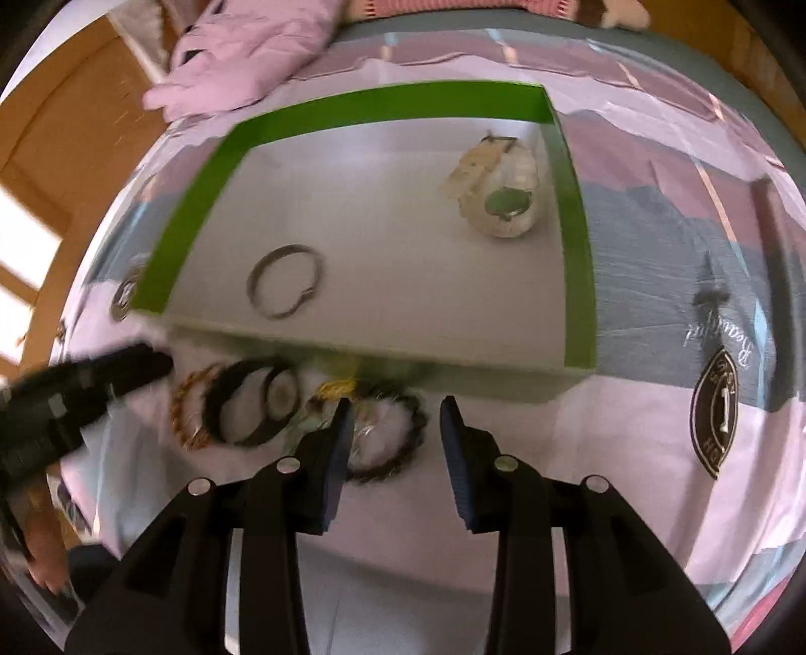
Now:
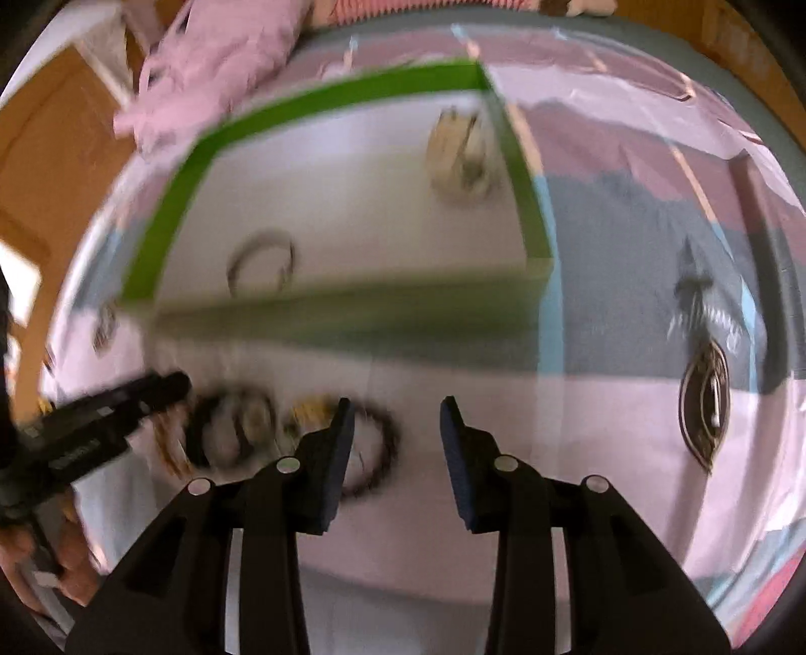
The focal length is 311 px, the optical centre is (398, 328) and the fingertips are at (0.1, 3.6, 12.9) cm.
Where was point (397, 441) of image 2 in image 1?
[423, 420]
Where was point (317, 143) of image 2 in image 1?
[354, 145]
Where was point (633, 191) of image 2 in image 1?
[661, 205]
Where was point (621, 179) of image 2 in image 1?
[650, 192]
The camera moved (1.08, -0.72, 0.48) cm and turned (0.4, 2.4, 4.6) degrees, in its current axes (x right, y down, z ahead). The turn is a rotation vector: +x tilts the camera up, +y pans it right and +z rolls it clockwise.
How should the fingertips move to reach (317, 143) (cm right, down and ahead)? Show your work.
Same point in image 1: (354, 145)
Lens distortion: too large to triangulate
Depth ≈ 24.7 cm
Right of the camera ≈ -7.6 cm
Down from the camera ≈ -17.3 cm
From the fingertips = (right, down, depth) - fingertips = (-7.6, -17.3, 24.7) - (0.1, 3.6, 12.9) = (-7.7, -20.9, 11.8) cm
Would closing now pinch that exact spot? no
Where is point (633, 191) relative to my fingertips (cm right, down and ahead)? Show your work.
Same point in image 1: (661, 205)
Lens distortion: too large to triangulate
Depth ≈ 16.1 cm
Right of the camera ≈ 17.1 cm
Down from the camera ≈ -9.9 cm
From the fingertips = (right, down, depth) - fingertips = (17.1, -9.9, 16.1) - (0.1, 3.6, 12.9) = (17.0, -13.5, 3.2) cm
Would closing now pinch that exact spot? no
